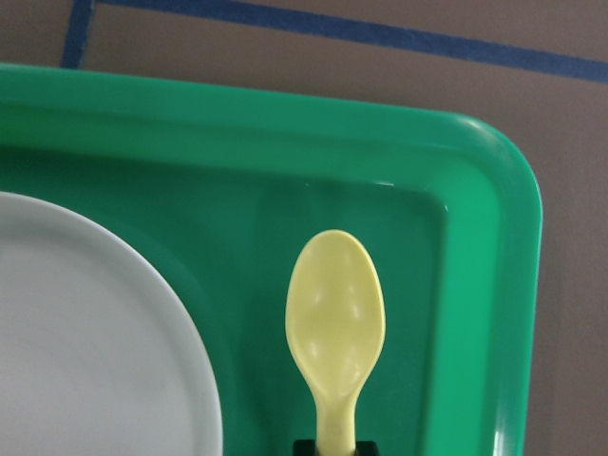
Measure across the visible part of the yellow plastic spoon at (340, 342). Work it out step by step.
True size ≈ 3.5 cm
Edges: (287, 342), (384, 342)
Size in the image = 384 - 287 = 97 px
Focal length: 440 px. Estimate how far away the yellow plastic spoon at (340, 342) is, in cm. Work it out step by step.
Depth = focal length * true size / size in the image = 440 * 3.5 / 97 = 15.9 cm
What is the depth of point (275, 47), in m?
0.19
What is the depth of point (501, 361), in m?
0.16
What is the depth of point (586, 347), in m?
0.20
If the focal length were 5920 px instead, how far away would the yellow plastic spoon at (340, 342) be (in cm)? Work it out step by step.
Depth = focal length * true size / size in the image = 5920 * 3.5 / 97 = 213.6 cm
